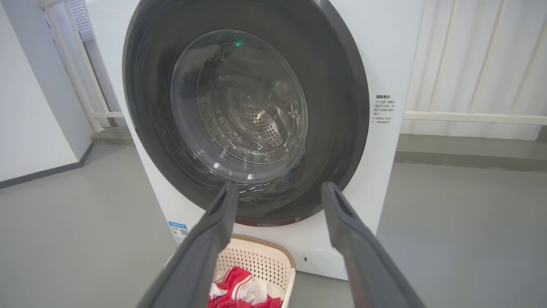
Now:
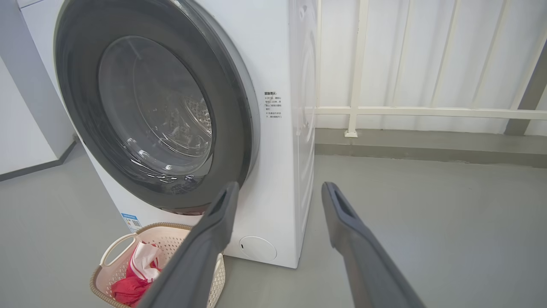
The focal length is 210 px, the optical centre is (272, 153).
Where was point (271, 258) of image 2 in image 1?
[339, 270]
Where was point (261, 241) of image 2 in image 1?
[333, 253]
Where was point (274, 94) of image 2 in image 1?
[388, 97]
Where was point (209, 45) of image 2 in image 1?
[340, 42]
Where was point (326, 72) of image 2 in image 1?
hidden
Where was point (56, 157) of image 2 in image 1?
[77, 159]
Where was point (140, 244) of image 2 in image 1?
hidden
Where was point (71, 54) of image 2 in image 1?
[148, 47]
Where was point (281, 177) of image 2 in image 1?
[374, 187]
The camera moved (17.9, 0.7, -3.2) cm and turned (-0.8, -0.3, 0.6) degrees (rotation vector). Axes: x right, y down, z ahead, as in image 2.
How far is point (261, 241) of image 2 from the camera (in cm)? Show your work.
Match in image 1: (333, 253)
Lens distortion: small
Without the rotation = (333, 253) rotated by (0.8, 0.3, -0.6) degrees = (335, 249)
Shift in x = 335 - 261 = 74 px
Pixels from centre = 335 - 272 = 63 px
Depth = (focal length * move right - pixels from centre * move ahead) / shift = (210 * 17.9 - 63 * (-3.2)) / 74 = (3759 - (-201.6)) / 74 = 3960.6 / 74 = 53.5 cm
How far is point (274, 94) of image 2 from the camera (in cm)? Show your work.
Match in image 1: (388, 97)
Lens distortion: small
Without the rotation = (388, 97) rotated by (0.8, 0.3, -0.6) degrees = (389, 92)
Shift in x = 389 - 274 = 115 px
Pixels from centre = 389 - 272 = 117 px
Depth = (focal length * move right - pixels from centre * move ahead) / shift = (210 * 17.9 - 117 * (-3.2)) / 115 = (3759 - (-374.4)) / 115 = 4133.4 / 115 = 35.9 cm
